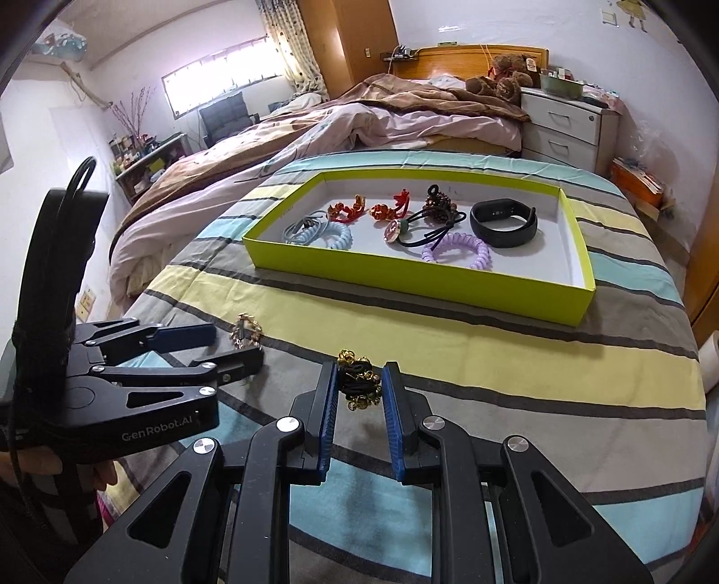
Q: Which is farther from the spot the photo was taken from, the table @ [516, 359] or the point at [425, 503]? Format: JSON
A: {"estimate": "table @ [516, 359]"}
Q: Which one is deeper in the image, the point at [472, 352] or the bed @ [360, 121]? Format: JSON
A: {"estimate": "bed @ [360, 121]"}
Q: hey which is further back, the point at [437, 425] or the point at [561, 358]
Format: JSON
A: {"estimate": "point at [561, 358]"}
